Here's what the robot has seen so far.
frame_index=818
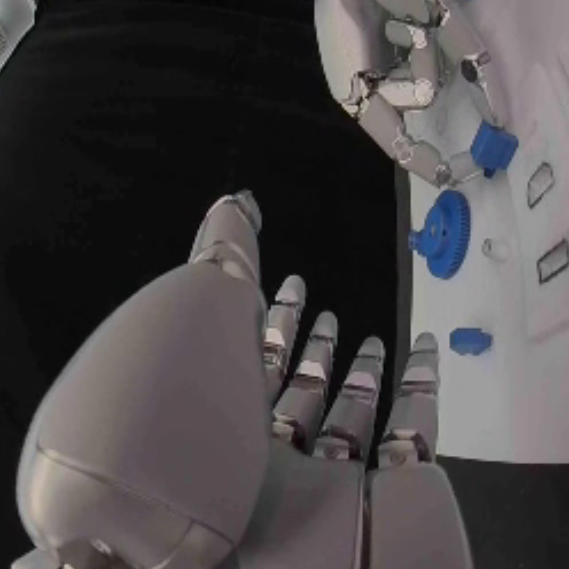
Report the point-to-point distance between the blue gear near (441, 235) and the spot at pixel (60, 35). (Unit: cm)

153.3 centimetres

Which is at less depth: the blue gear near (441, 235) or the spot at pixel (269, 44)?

The blue gear near (441, 235)

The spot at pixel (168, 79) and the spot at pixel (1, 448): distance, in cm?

96.9 centimetres

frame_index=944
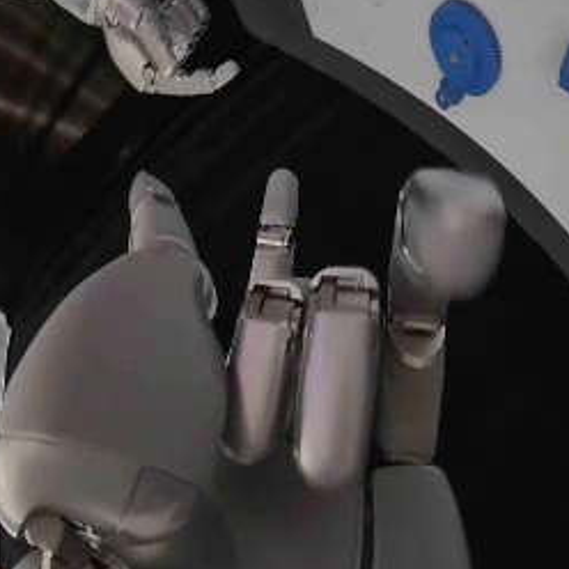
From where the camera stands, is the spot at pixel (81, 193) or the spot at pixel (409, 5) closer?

The spot at pixel (409, 5)

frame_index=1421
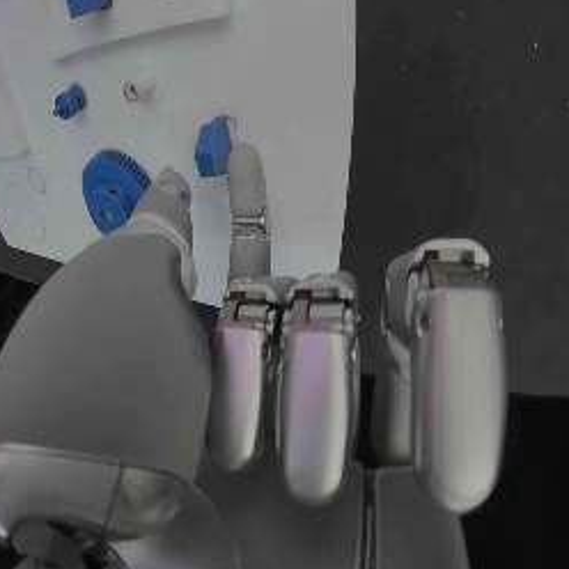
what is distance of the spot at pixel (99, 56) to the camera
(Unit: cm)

12.4 centimetres

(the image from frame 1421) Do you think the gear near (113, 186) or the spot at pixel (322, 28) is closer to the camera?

The spot at pixel (322, 28)

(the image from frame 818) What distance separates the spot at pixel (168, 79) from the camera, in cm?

85.0 centimetres

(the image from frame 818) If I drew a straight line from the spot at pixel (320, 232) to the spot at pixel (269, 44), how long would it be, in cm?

63.3 centimetres

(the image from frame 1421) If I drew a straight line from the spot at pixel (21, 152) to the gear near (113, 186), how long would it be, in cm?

10.2 centimetres

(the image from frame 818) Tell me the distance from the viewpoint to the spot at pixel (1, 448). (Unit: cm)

44.9 centimetres

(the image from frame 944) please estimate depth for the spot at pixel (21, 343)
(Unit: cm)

103.4 centimetres

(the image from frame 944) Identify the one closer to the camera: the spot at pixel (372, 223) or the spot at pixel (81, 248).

The spot at pixel (372, 223)

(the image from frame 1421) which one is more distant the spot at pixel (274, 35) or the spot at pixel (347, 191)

The spot at pixel (347, 191)

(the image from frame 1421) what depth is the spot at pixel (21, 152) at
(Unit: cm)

16.6 centimetres

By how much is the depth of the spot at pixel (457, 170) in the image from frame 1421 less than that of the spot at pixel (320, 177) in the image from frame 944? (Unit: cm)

59.6 centimetres

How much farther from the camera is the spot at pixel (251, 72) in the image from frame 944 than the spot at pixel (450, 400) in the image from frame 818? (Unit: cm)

86.0 centimetres

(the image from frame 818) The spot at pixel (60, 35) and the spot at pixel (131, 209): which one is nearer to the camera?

The spot at pixel (131, 209)

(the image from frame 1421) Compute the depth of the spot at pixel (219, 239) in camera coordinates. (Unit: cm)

18.1 centimetres

